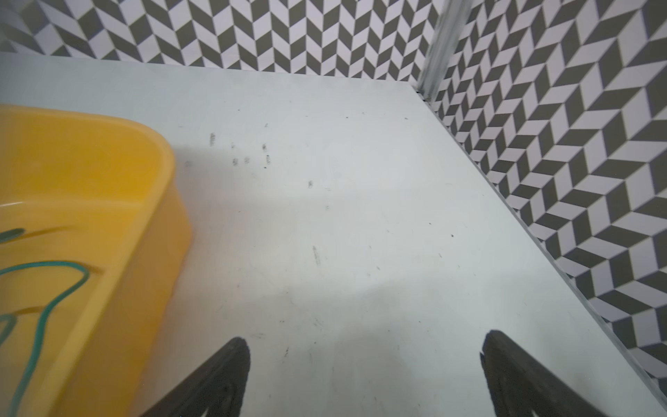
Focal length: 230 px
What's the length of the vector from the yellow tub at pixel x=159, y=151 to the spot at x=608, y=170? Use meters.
Best guess: 0.431 m.
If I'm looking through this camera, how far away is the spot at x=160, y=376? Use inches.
5.6 in or so.
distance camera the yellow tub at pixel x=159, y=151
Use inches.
Its depth is about 6.3 in.
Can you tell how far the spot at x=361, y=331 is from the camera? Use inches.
6.9 in or so.
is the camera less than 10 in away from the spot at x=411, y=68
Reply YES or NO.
NO
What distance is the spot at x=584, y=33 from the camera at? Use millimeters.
Approximately 268 mm.
